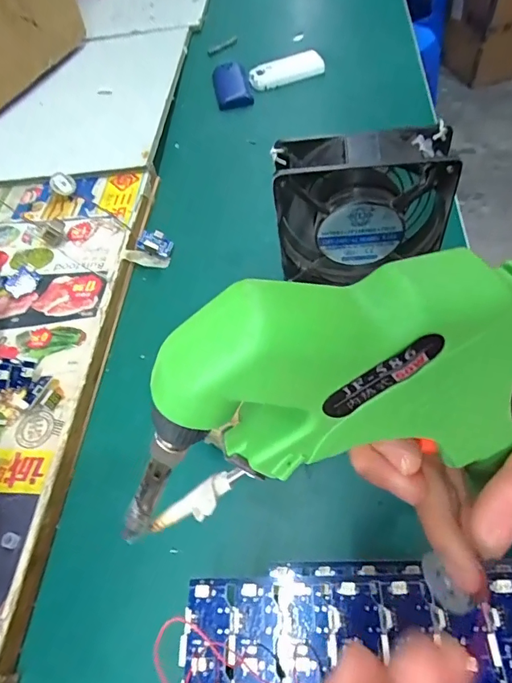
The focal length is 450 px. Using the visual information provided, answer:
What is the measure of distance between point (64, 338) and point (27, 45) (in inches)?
18.44

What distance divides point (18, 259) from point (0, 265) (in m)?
0.020

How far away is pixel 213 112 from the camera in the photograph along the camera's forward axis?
1.842 feet

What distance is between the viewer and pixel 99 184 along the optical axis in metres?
0.473

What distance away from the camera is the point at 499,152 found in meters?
1.642

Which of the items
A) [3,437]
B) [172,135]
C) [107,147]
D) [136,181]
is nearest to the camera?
[3,437]

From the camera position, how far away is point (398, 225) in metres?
0.326

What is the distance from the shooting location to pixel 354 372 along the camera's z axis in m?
0.125

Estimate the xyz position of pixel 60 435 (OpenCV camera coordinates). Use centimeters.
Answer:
(-13.8, 6.6, 31.8)

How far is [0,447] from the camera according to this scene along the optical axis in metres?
0.318

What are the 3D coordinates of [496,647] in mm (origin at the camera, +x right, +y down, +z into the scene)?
(109, 138, 208)

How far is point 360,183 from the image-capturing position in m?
0.322

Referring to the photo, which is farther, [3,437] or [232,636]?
[3,437]

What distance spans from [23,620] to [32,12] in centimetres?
68.4

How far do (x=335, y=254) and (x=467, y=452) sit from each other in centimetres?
21.6

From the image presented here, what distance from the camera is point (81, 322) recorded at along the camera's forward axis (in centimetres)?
37.2

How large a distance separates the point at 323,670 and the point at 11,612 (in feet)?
0.589

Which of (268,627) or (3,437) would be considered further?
(3,437)

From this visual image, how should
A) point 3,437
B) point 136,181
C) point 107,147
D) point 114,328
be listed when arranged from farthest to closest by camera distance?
point 107,147 → point 136,181 → point 114,328 → point 3,437

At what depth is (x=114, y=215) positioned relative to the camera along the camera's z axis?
43.3 cm

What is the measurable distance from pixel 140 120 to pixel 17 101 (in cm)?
15.6

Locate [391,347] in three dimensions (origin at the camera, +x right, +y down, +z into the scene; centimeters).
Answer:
(3.6, 0.2, 12.2)

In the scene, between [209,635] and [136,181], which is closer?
[209,635]
